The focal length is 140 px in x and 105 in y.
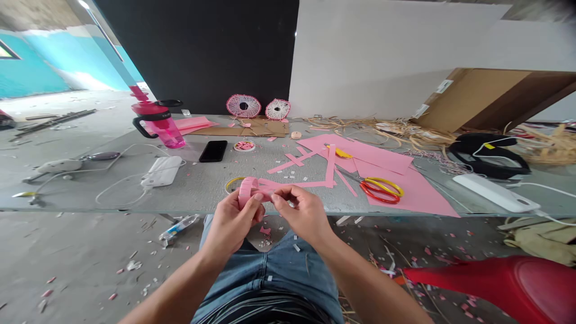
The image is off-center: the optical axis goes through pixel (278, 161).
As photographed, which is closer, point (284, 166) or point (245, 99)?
point (284, 166)

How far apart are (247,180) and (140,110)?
1.607ft

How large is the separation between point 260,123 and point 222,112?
0.690m

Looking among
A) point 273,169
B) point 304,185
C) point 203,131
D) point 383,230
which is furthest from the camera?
point 383,230

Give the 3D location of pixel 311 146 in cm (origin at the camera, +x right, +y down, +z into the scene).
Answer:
(14.4, -8.8, 62.5)

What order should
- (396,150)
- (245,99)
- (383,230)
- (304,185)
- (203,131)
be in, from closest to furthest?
(304,185) → (396,150) → (203,131) → (245,99) → (383,230)

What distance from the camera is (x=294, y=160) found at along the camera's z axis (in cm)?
53.5

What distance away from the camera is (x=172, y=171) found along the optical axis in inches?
17.09

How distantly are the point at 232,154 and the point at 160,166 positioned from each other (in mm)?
226

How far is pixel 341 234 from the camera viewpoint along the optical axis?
1.059 meters

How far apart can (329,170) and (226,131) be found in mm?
549

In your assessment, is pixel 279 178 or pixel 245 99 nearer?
pixel 279 178

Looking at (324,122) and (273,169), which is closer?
(273,169)

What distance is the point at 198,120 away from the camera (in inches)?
32.78

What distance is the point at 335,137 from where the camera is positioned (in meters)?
0.720

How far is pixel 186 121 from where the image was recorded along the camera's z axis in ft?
2.658

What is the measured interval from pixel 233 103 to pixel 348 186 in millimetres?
841

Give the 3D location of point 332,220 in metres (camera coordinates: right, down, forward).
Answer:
(0.442, 0.647, 1.175)

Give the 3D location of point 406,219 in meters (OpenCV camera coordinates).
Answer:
(1.122, 0.672, 1.245)

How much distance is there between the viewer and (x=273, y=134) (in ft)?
2.320

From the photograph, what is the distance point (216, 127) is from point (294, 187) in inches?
27.57

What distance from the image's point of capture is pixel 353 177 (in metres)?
0.461

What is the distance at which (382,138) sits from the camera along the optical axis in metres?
0.729
